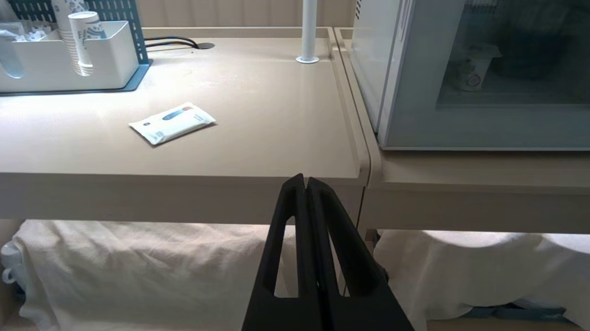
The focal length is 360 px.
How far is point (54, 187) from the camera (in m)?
0.547
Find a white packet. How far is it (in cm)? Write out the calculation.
Pixel: (166, 125)
Edge pixels: (141, 134), (204, 111)
Size in the image = √((204 − 141)² + (134 − 111)²) = 67 px
Physical size ≈ 12.1 cm
Depth = focal length × physical size / size in the image = 360 × 12.1 / 67 = 65.0 cm
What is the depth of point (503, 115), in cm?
51.0
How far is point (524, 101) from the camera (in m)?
0.505
